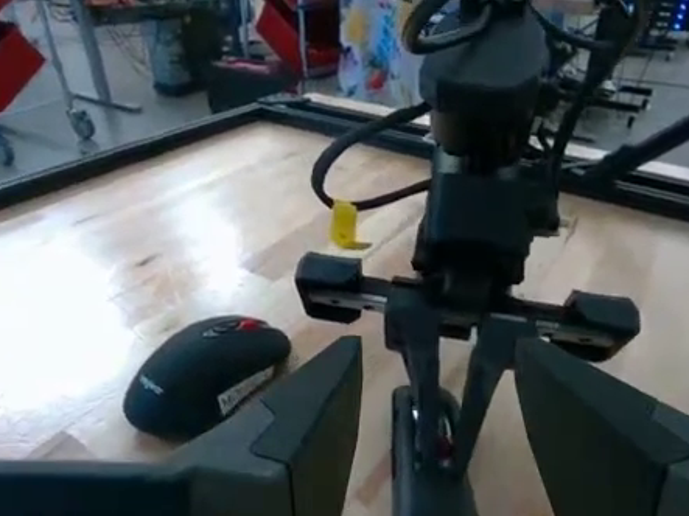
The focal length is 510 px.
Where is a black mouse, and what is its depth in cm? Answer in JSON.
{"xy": [220, 359], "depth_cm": 29.3}
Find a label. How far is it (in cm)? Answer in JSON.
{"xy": [240, 392], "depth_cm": 29.8}
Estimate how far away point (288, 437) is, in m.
0.064
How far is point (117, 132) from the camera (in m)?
2.869
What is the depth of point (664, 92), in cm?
325.8
